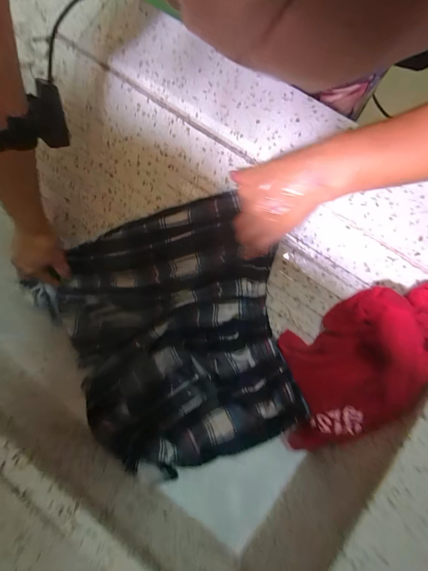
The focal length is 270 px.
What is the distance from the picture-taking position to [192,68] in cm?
37.1

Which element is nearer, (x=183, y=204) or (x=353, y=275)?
(x=353, y=275)

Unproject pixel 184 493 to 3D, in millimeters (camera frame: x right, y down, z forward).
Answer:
(-45, 319, 420)

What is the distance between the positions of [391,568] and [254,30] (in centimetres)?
49.4

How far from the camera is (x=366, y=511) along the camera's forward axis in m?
0.272

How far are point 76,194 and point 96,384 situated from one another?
1.053ft

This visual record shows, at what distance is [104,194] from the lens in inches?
17.57

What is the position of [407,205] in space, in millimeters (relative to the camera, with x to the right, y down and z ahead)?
(231, -95, 326)

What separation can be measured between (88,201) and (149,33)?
25.5cm

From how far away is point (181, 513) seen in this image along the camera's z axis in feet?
1.320

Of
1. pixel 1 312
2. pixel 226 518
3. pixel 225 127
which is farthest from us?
pixel 1 312

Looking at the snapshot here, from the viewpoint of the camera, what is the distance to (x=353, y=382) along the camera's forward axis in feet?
1.123

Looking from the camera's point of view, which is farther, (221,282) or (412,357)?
(221,282)

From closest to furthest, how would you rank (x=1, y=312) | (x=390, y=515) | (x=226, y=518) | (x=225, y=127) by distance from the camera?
(x=390, y=515), (x=225, y=127), (x=226, y=518), (x=1, y=312)

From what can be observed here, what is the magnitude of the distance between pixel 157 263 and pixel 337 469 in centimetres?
37.9

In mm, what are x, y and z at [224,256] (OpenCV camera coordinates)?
(15, -42, 401)

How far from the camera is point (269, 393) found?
16.31 inches

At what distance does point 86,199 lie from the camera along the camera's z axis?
0.459 metres

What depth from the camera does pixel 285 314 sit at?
0.404m

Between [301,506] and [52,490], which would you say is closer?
[52,490]

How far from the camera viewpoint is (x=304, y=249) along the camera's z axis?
1.231 feet

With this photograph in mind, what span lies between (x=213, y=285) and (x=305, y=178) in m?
0.210

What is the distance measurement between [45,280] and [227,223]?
0.346 metres
